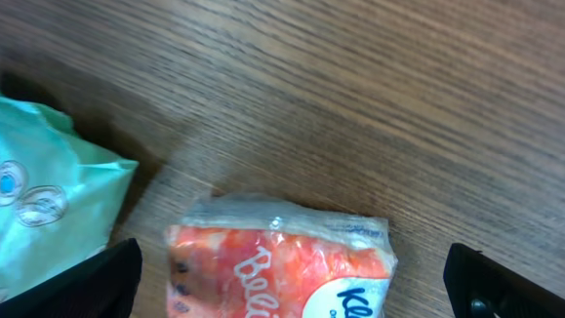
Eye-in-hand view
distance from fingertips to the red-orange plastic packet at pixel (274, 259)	7 millimetres
